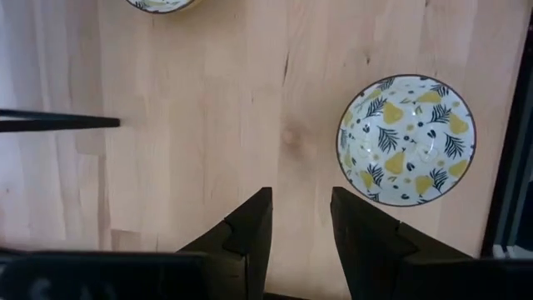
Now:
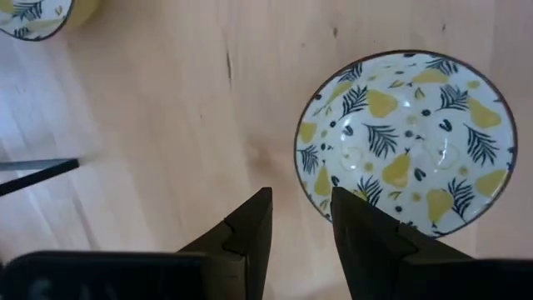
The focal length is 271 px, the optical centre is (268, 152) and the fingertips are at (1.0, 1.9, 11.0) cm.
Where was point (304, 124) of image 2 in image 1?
[349, 112]
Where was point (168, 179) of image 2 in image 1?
[206, 150]
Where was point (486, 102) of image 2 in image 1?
[461, 116]
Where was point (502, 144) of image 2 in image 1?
[467, 143]
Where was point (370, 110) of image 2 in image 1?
[383, 117]
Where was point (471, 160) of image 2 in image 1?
[446, 156]
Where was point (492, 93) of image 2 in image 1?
[466, 110]
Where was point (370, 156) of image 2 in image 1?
[377, 150]
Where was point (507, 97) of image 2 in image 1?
[473, 113]
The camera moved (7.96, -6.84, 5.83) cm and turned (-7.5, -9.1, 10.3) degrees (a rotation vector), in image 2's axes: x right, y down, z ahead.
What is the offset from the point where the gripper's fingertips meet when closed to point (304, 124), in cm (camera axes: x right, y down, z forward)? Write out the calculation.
Match in image 1: (349, 112)
Lens distortion: small
With the camera's turn undone = (349, 112) rotated by (7.5, 9.1, -10.3) degrees = (389, 52)
Shift in x = 389 - 304 = 85 px
Pixels from centre = 389 - 268 = 121 px
Depth = (focal length * move right - pixels from centre * move ahead) / shift = (271 * 7.96 - 121 * 5.83) / 85 = (2157.16 - 705.43) / 85 = 1451.73 / 85 = 17.1 cm
Right of the camera = (x - centre x) * depth / focal length = (304 - 268) * 17.1 / 271 = 2.3 cm
Down from the camera = (y - centre y) * depth / focal length = (124 - 152) * 17.1 / 271 = -1.8 cm
From the fingertips = (right, down, depth) - fingertips = (2.3, -1.8, 17.1) - (1.0, 1.9, 11.0) = (1.3, -3.7, 6.1) cm
Between the fingers? no
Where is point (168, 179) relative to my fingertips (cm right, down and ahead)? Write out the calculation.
Match in image 1: (206, 150)
Lens distortion: small
With the camera's turn undone = (206, 150) rotated by (7.5, 9.1, -10.3) degrees = (247, 122)
Shift in x = 247 - 168 = 79 px
Pixels from centre = 247 - 268 = -21 px
Depth = (focal length * move right - pixels from centre * move ahead) / shift = (271 * 7.96 - (-21) * 5.83) / 79 = (2157.16 - (-122.43)) / 79 = 2279.59 / 79 = 28.9 cm
Right of the camera = (x - centre x) * depth / focal length = (168 - 268) * 28.9 / 271 = -10.7 cm
Down from the camera = (y - centre y) * depth / focal length = (179 - 152) * 28.9 / 271 = 2.9 cm
From the fingertips = (right, down, depth) - fingertips = (-10.7, 2.9, 28.9) - (1.0, 1.9, 11.0) = (-11.7, 1.0, 17.9) cm
Between the fingers? no
